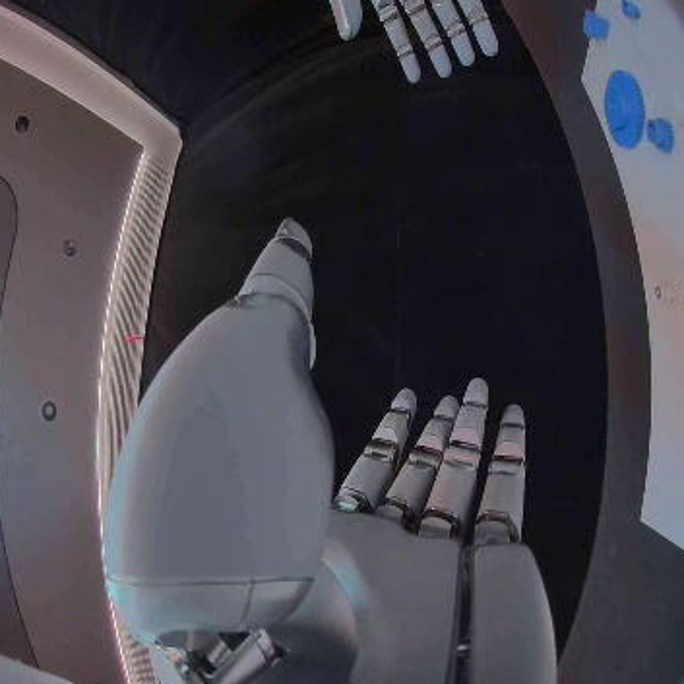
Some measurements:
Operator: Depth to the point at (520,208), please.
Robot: 464 mm
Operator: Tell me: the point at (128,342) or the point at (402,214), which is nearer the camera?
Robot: the point at (402,214)
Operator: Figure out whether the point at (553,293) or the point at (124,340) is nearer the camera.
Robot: the point at (553,293)
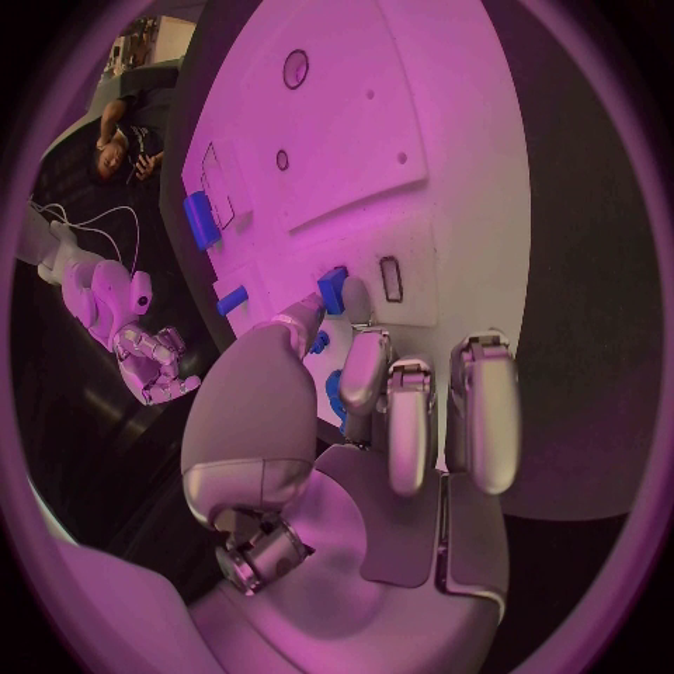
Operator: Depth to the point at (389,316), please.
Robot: 124 mm
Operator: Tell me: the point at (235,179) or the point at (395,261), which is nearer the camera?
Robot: the point at (395,261)
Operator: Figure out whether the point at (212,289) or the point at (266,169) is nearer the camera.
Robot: the point at (266,169)
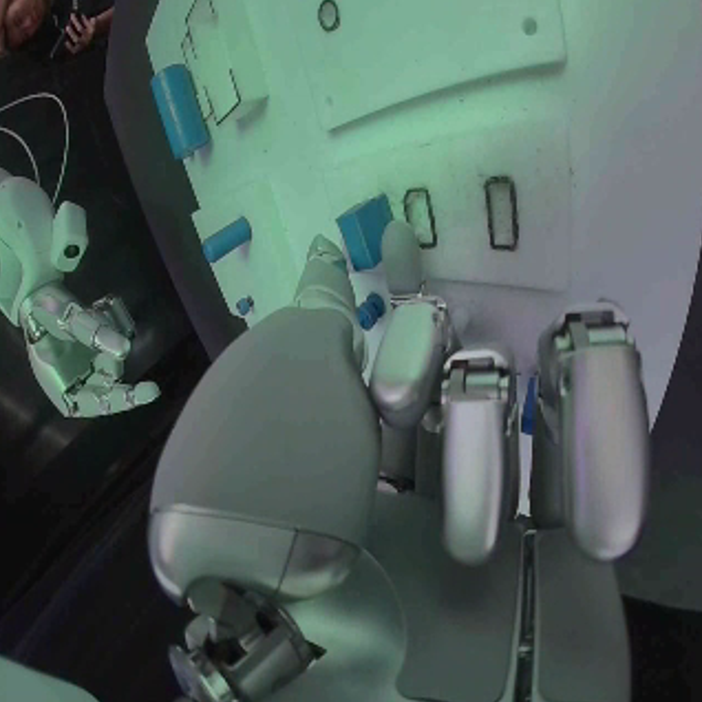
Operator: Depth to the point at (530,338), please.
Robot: 125 mm
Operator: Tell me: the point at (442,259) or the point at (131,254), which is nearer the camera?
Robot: the point at (442,259)
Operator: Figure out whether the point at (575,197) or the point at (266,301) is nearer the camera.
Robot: the point at (575,197)
